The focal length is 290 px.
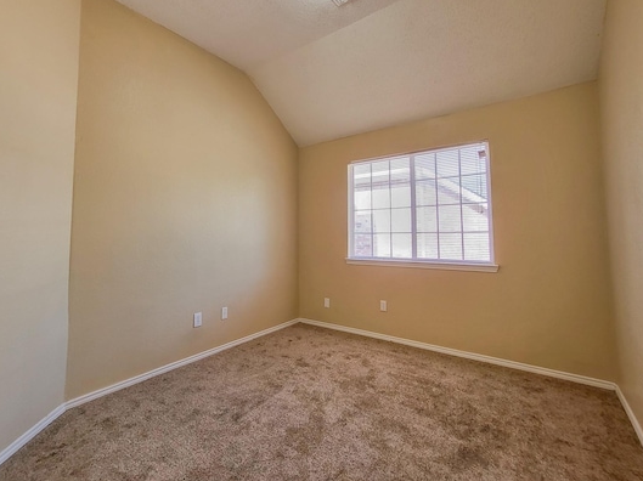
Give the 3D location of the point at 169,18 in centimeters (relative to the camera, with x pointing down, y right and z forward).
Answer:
(-182, -125, 217)

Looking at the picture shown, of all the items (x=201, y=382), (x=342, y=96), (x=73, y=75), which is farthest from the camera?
(x=342, y=96)

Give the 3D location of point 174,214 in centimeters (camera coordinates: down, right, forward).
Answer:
(-24, -129, 245)

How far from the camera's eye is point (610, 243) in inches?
87.7

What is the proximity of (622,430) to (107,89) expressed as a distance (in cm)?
399

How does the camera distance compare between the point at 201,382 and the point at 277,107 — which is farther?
the point at 277,107

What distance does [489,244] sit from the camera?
279cm

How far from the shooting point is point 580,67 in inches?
89.4

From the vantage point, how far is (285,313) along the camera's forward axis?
3.72m

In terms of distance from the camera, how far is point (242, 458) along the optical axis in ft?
5.01

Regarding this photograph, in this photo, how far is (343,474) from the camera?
146 centimetres

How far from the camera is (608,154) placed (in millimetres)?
2142

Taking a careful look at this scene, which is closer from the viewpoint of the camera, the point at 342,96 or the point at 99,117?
the point at 99,117

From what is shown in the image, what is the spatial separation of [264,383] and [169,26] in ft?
9.96

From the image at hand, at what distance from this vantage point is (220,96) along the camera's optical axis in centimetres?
278

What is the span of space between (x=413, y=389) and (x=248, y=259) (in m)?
1.96

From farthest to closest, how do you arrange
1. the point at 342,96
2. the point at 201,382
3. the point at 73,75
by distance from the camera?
the point at 342,96, the point at 201,382, the point at 73,75

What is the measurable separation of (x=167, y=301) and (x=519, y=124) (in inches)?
135

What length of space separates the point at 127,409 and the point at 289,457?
45.4 inches

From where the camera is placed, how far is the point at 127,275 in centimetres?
213

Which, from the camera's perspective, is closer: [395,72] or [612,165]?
[612,165]

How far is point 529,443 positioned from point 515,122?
2.43 meters

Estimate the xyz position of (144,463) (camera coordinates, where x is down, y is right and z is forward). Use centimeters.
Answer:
(110, -89, 147)
